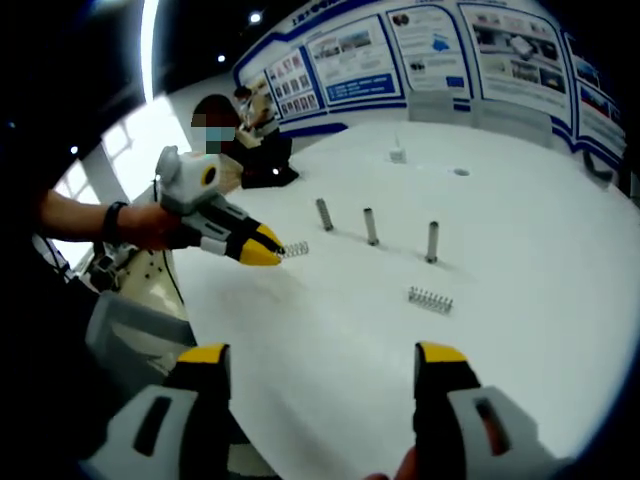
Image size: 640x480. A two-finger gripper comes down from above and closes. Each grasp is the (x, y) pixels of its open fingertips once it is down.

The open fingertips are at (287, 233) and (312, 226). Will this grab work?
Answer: No

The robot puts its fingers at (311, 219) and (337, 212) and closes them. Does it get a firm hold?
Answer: Yes

